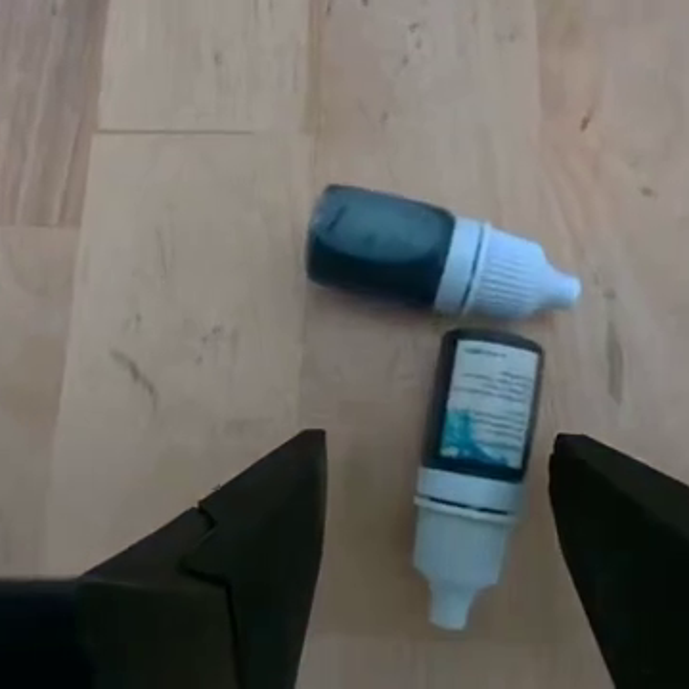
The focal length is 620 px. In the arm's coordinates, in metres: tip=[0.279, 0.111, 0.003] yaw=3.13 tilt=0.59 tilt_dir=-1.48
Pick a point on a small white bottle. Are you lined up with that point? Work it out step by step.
Small white bottle: pixel (490, 362)
Going straight down, the gripper lands at: (436, 453)
Error right in the image ≈ 0.009 m
Error up in the image ≈ 0.014 m
Image right, in the arm's axes = (cos(yaw), sin(yaw)) = (cos(3.13), sin(3.13)) = (-1.000, 0.012)
Image up, in the arm's axes = (-sin(yaw), cos(yaw)) = (-0.012, -1.000)
Move = error right × image right + error up × image up = 0.009 × (-1.000, 0.012) + 0.014 × (-0.012, -1.000) = (-0.009, -0.014) m
Goal = tip + move = (0.279, 0.111) + (-0.009, -0.014) = (0.270, 0.097) m
Distance to move = √((-0.009)² + (-0.014)²) = 0.017 m
Lined up (within 0.02 m)? 0.017 < 0.02, so yes
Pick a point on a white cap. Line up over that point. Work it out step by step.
White cap: pixel (502, 284)
Going straight down, the gripper lands at: (436, 453)
Error right in the image ≈ 0.012 m
Error up in the image ≈ 0.029 m
Image right, in the arm's axes = (cos(yaw), sin(yaw)) = (cos(3.13), sin(3.13)) = (-1.000, 0.012)
Image up, in the arm's axes = (-sin(yaw), cos(yaw)) = (-0.012, -1.000)
Move = error right × image right + error up × image up = 0.012 × (-1.000, 0.012) + 0.029 × (-0.012, -1.000) = (-0.012, -0.029) m
Goal = tip + move = (0.279, 0.111) + (-0.012, -0.029) = (0.267, 0.082) m
Distance to move = √((-0.012)² + (-0.029)²) = 0.031 m
Lined up before moving (within 0.02 m)? 0.031 ≥ 0.02, so no
